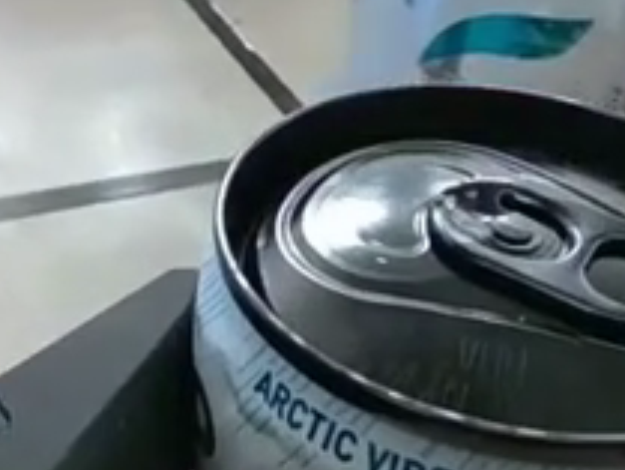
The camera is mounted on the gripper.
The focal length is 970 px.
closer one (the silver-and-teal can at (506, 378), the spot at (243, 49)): the silver-and-teal can at (506, 378)
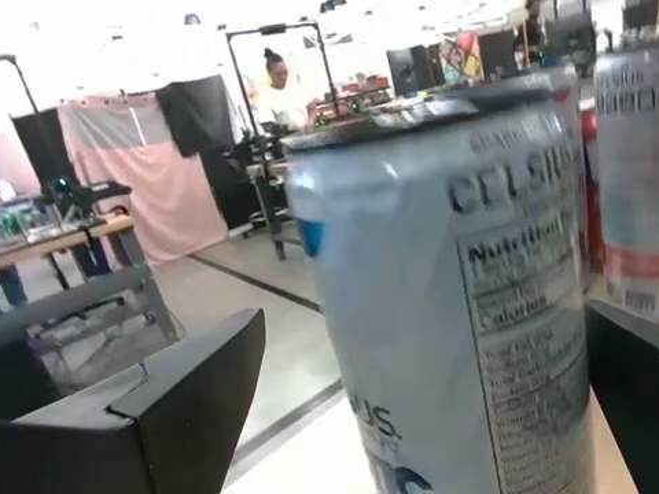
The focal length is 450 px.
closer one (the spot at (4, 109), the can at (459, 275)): the can at (459, 275)
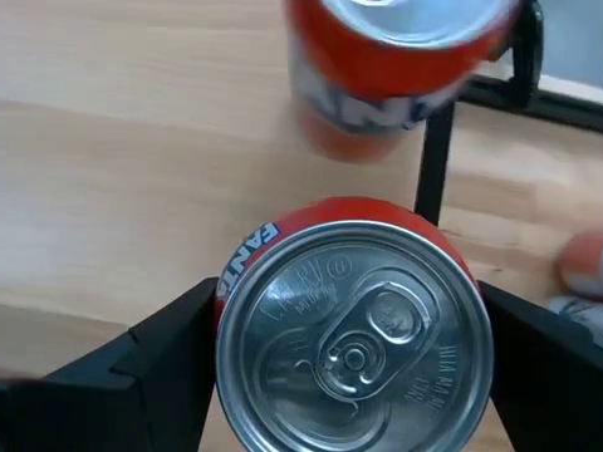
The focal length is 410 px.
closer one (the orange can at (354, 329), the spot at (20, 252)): the orange can at (354, 329)
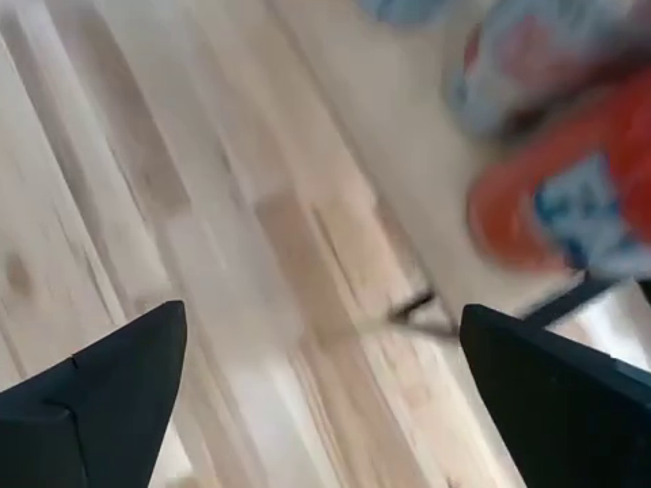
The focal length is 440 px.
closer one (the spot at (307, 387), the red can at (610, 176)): the red can at (610, 176)
